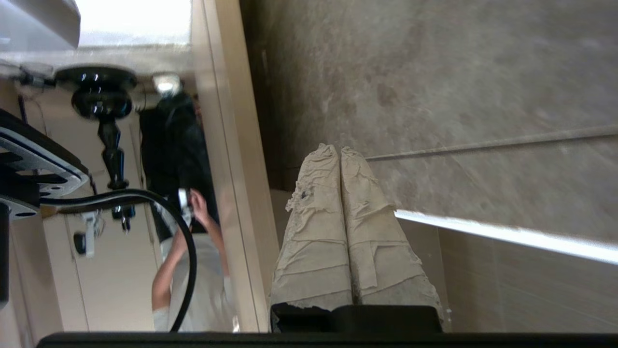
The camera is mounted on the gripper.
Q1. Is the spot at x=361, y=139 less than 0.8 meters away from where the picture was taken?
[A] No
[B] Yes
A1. [B] Yes

